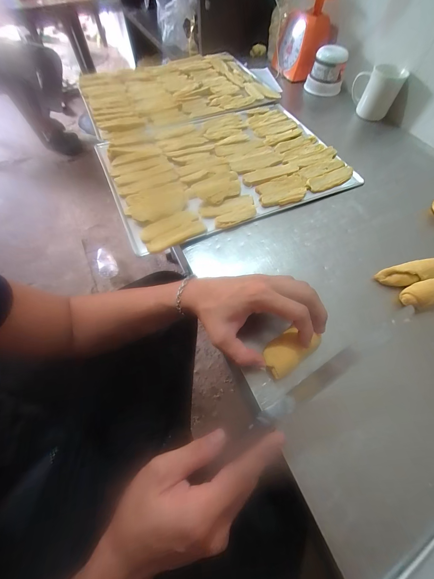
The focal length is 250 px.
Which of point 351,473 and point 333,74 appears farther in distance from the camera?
point 333,74

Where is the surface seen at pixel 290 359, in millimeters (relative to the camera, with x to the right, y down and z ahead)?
(85, 81, 287)

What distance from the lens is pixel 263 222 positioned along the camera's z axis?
0.425 metres

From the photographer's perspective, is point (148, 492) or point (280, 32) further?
point (280, 32)

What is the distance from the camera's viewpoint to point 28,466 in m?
0.343

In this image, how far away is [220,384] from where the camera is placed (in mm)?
1008

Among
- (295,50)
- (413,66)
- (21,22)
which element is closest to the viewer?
(413,66)

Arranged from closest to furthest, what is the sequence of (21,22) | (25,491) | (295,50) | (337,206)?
(25,491) → (337,206) → (295,50) → (21,22)

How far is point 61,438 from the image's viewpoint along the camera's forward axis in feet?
1.211

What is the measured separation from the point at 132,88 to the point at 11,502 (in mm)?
854

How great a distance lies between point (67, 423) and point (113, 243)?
113.3cm

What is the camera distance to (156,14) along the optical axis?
0.877 m

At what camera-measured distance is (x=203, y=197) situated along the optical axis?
1.439 ft

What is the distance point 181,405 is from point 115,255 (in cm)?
101.6

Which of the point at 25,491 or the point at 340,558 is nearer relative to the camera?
the point at 340,558

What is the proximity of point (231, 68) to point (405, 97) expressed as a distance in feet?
1.410

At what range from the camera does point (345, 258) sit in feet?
1.283

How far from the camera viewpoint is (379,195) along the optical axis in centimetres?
46.4

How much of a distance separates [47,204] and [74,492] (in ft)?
5.184

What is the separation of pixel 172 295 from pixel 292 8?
0.841m

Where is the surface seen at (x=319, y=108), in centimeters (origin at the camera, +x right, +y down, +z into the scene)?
(26.6, -47.0, 64.2)

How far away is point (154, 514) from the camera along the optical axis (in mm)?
198

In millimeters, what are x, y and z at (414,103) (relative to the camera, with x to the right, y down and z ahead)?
(420, -394, 525)
